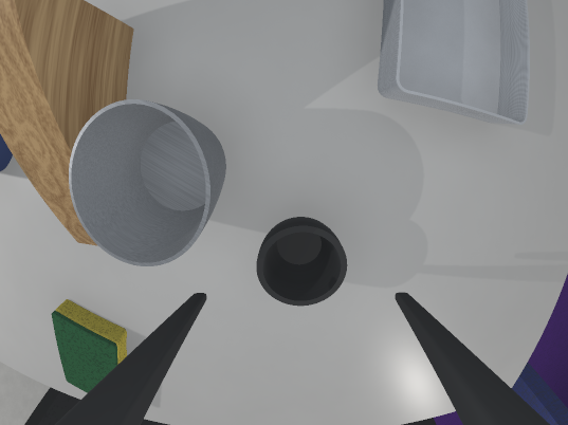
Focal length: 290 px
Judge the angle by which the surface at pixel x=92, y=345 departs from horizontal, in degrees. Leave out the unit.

0

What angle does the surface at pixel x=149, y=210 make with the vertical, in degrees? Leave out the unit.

8

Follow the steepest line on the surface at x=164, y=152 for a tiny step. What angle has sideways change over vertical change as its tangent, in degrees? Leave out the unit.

90

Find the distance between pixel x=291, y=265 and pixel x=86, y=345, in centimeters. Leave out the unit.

20.2

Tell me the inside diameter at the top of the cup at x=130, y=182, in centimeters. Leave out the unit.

7.4

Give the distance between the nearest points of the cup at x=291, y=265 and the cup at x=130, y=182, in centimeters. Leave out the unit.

3.3

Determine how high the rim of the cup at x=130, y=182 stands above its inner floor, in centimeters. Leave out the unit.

6.5

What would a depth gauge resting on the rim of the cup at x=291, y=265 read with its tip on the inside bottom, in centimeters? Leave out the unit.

3.4

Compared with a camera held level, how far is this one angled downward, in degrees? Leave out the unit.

73

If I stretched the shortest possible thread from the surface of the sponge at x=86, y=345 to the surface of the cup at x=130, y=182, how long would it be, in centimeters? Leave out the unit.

12.5

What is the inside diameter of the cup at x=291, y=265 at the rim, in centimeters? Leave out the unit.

4.4

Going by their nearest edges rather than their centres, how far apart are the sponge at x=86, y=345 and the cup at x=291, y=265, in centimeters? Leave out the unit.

15.4

